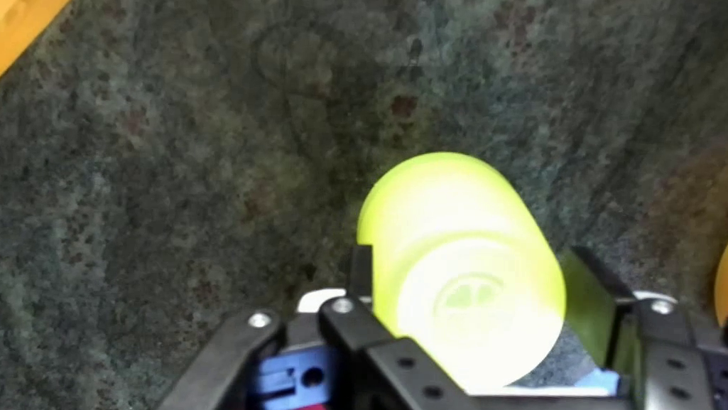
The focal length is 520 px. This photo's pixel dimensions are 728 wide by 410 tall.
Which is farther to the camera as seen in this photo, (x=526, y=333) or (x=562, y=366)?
(x=562, y=366)

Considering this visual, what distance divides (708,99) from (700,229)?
0.057 m

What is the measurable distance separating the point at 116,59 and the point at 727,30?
0.252m

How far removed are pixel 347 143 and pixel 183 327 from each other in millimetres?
117

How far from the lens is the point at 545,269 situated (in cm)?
15.0

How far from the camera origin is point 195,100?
224 millimetres

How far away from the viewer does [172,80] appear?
0.731ft

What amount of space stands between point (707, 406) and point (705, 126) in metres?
0.178

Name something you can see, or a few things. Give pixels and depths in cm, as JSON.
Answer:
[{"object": "upside-down yellow cup", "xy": [476, 313], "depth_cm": 15.2}, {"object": "table", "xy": [197, 177], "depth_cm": 23.1}]

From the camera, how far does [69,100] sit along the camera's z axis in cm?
22.6

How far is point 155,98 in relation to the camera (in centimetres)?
22.5

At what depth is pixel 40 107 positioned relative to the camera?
0.227 metres

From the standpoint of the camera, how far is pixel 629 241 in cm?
23.2

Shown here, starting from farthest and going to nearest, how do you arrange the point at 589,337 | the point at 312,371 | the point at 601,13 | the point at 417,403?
the point at 601,13
the point at 589,337
the point at 312,371
the point at 417,403

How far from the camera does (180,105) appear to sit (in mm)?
225

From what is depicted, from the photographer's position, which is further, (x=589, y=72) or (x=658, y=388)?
(x=589, y=72)

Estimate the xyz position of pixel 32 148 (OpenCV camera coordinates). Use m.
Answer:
(-0.145, -0.025, 0.231)

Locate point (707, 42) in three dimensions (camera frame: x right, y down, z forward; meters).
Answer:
(0.141, -0.067, 0.215)
